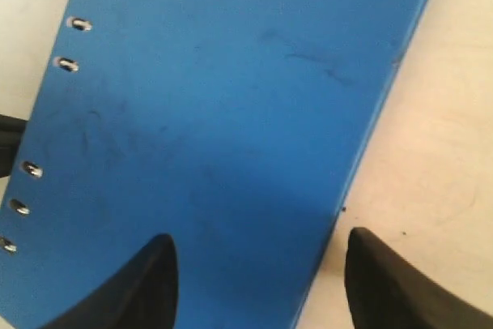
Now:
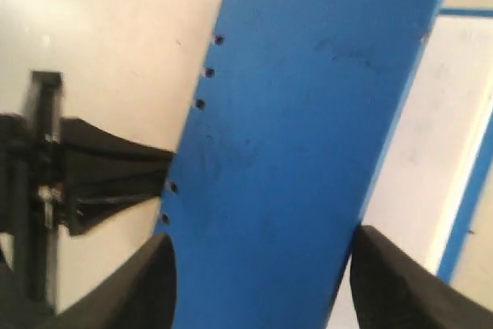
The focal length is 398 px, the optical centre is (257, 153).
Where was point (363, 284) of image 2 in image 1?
on the gripper
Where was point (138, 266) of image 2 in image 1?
on the gripper
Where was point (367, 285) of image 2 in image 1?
on the gripper
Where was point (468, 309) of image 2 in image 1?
on the gripper
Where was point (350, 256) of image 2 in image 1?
on the gripper
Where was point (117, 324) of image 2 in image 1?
on the gripper
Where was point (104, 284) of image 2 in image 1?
on the gripper
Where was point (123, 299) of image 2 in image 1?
on the gripper
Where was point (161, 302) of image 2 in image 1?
on the gripper
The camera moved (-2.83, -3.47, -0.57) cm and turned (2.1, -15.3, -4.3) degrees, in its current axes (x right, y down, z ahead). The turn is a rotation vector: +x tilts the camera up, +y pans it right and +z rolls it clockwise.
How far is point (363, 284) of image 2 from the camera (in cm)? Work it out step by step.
Same point in image 1: it moves with the camera, so can't triangulate
Depth by eye ≈ 9.5 cm
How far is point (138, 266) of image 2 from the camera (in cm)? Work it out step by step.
Same point in image 1: it moves with the camera, so can't triangulate
Depth by eye ≈ 9.4 cm
